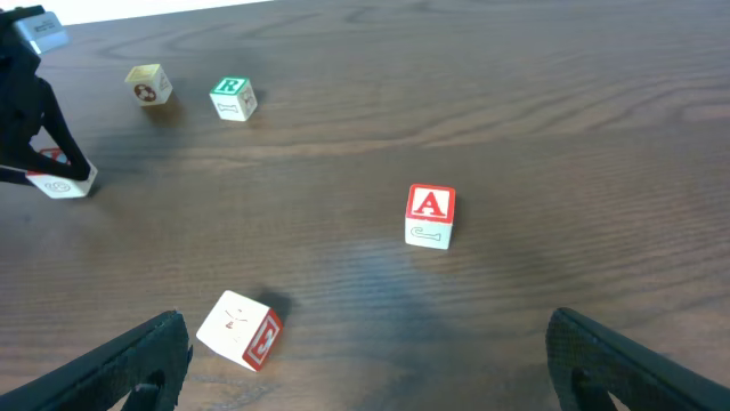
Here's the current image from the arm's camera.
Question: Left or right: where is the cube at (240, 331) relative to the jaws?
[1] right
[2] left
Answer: [2]

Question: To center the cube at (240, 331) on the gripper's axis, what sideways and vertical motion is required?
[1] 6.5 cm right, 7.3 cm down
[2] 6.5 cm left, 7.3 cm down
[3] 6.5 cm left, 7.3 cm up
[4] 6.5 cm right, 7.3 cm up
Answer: [2]

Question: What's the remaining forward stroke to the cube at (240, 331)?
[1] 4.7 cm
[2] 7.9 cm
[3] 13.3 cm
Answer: [2]

